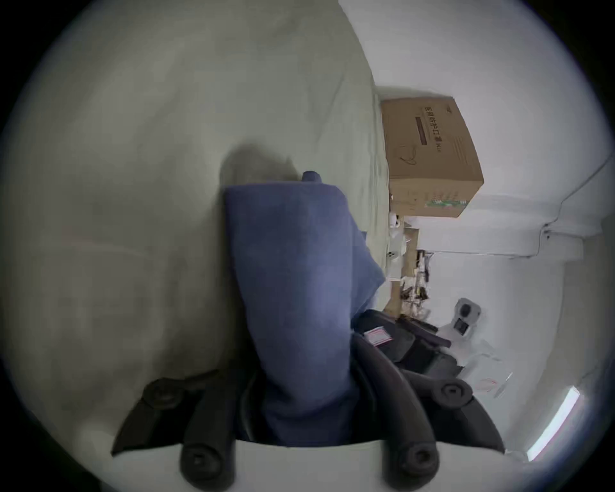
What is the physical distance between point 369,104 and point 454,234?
224.7cm

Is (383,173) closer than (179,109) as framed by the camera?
No

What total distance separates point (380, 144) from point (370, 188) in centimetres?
28.7

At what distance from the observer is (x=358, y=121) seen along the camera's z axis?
0.717 ft

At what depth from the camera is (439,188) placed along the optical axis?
0.704 metres

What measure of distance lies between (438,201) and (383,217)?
0.634 metres

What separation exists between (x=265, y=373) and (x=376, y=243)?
0.350m

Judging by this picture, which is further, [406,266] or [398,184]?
[406,266]

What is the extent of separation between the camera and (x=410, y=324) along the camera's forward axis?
14.7cm

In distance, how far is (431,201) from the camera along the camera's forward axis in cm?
85.3

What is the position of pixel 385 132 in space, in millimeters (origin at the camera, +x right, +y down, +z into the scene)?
(412, -608, 786)

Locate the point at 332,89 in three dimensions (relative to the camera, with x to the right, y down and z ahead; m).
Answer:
(0.023, -0.147, 0.127)

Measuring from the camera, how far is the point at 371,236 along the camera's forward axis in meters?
0.311

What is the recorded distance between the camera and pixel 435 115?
66.2 cm

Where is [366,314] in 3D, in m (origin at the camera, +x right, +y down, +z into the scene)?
(0.055, 0.063, 0.156)

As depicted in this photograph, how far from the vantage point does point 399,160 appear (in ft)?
2.418

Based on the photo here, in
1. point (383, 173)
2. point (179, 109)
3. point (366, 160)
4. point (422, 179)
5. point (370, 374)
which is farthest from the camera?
point (422, 179)

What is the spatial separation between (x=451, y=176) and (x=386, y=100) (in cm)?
62.8

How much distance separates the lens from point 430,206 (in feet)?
2.999

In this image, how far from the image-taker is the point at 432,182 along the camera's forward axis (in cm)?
68.1

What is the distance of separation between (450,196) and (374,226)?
75.8 centimetres

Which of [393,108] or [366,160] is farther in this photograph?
[393,108]

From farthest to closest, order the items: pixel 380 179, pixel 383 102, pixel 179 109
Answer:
1. pixel 383 102
2. pixel 380 179
3. pixel 179 109
